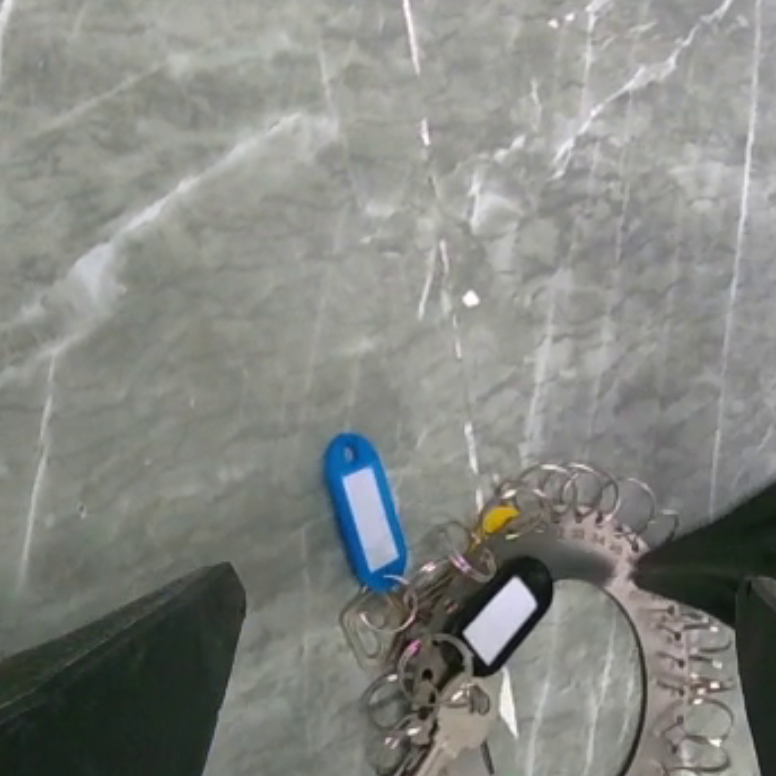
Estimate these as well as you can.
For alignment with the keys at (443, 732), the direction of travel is left.
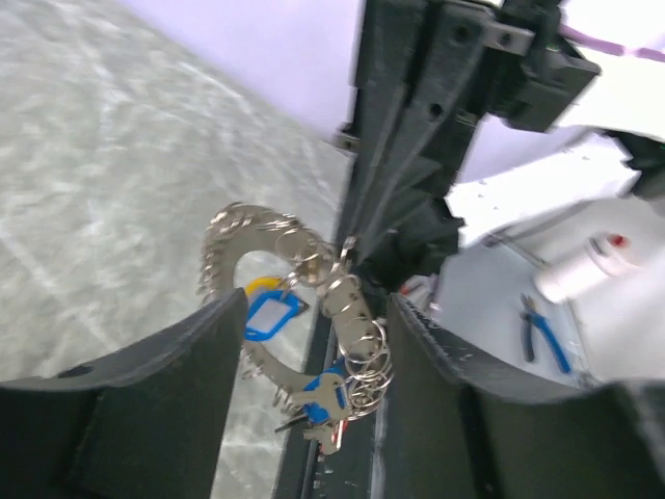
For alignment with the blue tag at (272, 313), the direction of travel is left.
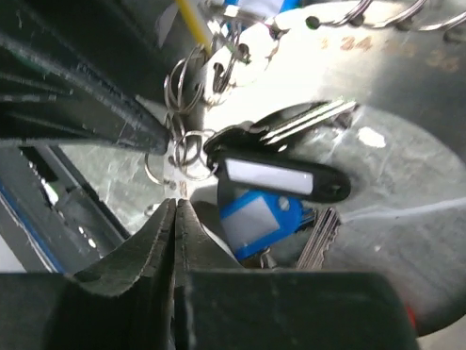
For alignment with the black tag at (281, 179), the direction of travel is right.
